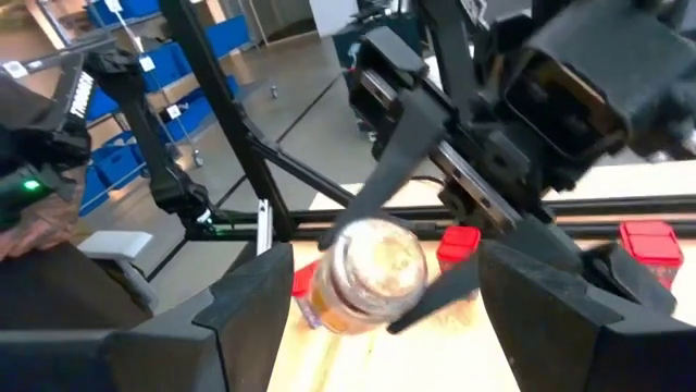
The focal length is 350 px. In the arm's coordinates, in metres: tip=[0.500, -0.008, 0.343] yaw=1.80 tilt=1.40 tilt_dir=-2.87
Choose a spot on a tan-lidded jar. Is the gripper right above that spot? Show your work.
Tan-lidded jar: at (371, 276)
Spot straight below the gripper: (393, 292)
Error right in the image: about -0.005 m
Error up in the image: about 0.003 m
Image right, in the arm's axes = (cos(yaw), sin(yaw)) = (cos(1.80), sin(1.80)) = (-0.227, 0.974)
Image up, in the arm's axes = (-sin(yaw), cos(yaw)) = (-0.974, -0.227)
Move = error right * image right + error up * image up = -0.005 * (-0.227, 0.974) + 0.003 * (-0.974, -0.227) = (-0.002, -0.006) m
New position = tip + move = (0.500, -0.008) + (-0.002, -0.006) = (0.498, -0.014) m
Distance to move = sqrt((-0.002)^2 + (-0.006)^2) = 0.006 m
Lined up (within 0.02 m)? 0.006 < 0.02, so yes
